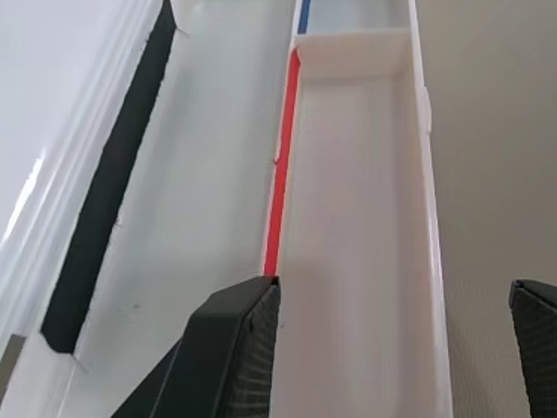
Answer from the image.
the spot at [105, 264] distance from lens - 183 millimeters
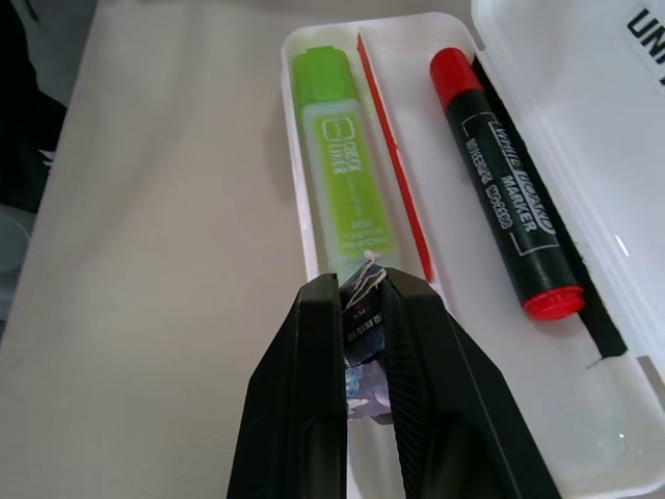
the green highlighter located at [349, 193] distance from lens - 141 millimeters
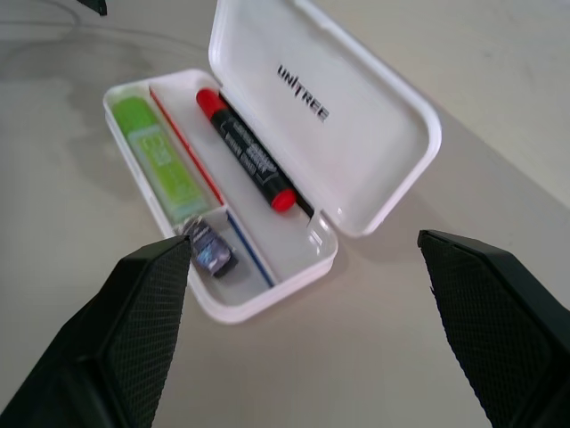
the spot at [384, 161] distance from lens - 174 millimeters
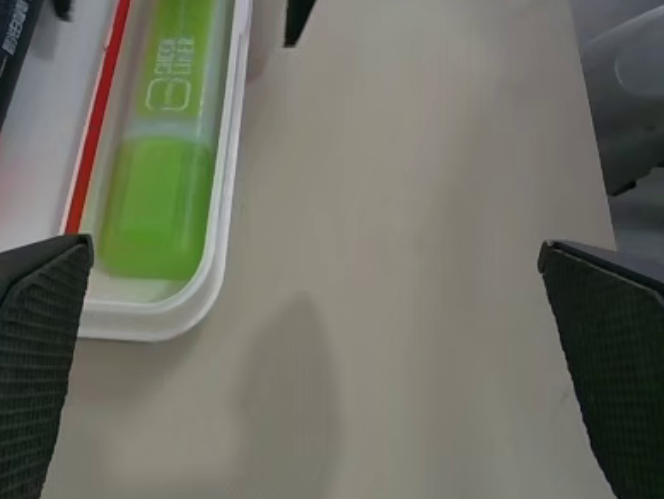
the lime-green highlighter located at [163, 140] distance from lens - 170 millimeters
